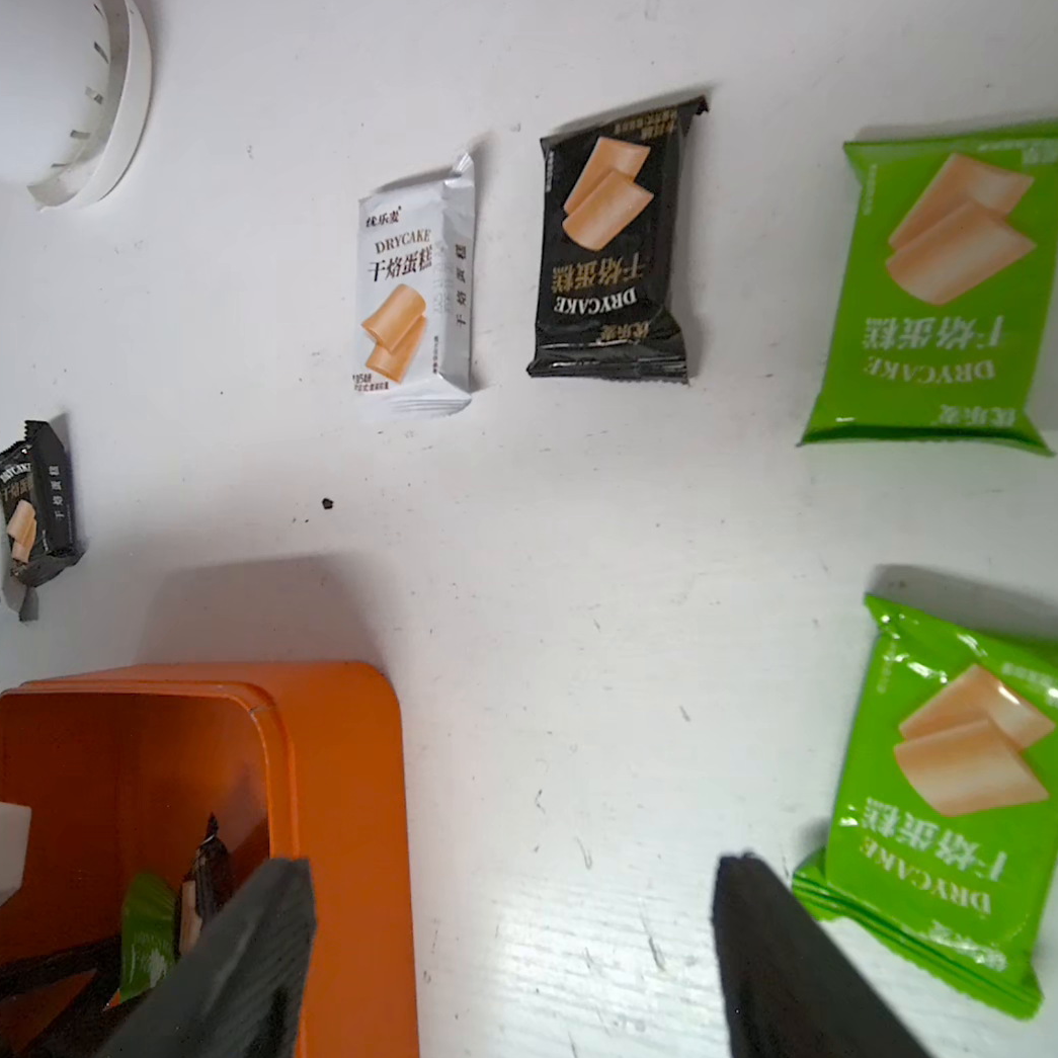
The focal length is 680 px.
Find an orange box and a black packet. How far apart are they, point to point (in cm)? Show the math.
Orange box: pixel (121, 751), depth: about 33.4 cm
Black packet: pixel (607, 329), depth: about 20.6 cm
Difference in the image plane: about 27.3 cm
Depth difference = 33.4 - 20.6 = 12.8 cm
Total distance = sqrt(difference in the image plane^2 + depth difference^2) = sqrt(27.3^2 + 12.8^2) = 30.2 cm
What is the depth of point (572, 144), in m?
0.22
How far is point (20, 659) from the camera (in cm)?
39.9
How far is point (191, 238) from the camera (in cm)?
33.7
